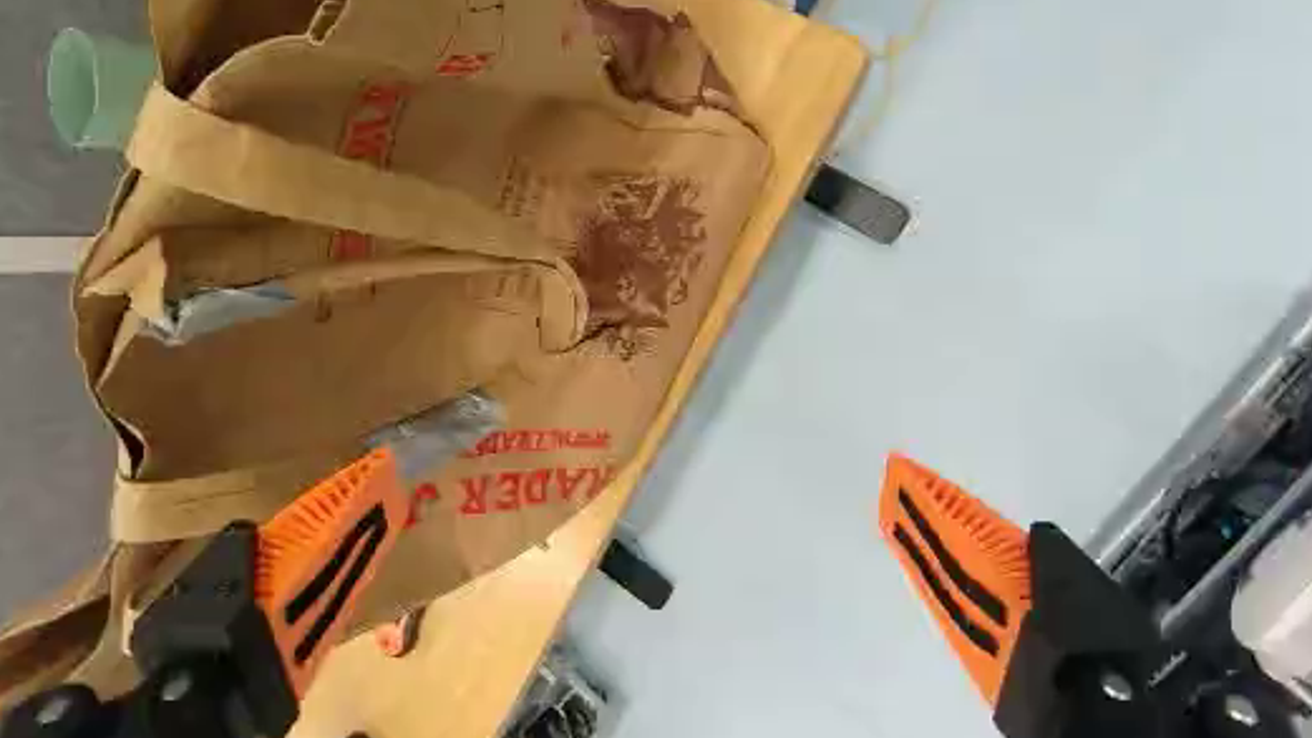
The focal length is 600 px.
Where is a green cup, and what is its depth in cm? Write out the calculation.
Location: (99, 76)
Endpoints: (83, 147), (108, 39)
Size in pixels = sqrt((108 - 83)^2 + (147 - 39)^2) = 111 px
Real size ≈ 8.4 cm
Depth = focal length * real size / size in pixels = 600 * 8.4 / 111 = 45.4 cm
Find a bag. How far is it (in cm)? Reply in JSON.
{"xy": [378, 21], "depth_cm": 13.6}
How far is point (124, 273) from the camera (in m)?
0.155
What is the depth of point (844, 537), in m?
1.097
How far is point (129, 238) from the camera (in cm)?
15.3
